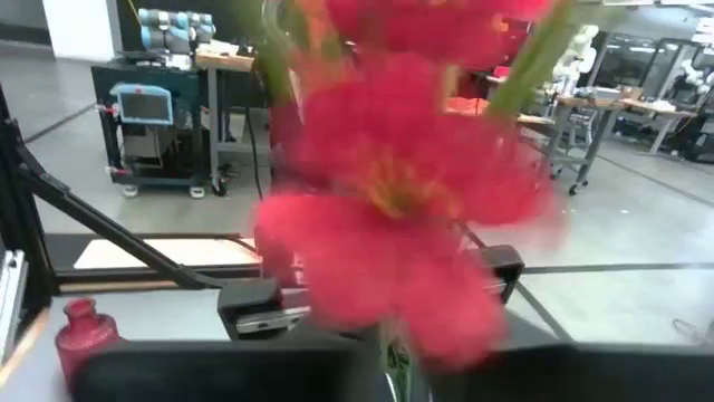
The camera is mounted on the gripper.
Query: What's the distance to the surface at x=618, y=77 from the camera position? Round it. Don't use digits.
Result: four hundred sixty-four centimetres
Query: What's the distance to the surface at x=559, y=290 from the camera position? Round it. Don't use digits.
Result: two hundred twenty-eight centimetres
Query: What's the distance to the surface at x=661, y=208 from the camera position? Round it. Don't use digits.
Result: three hundred eighty-three centimetres
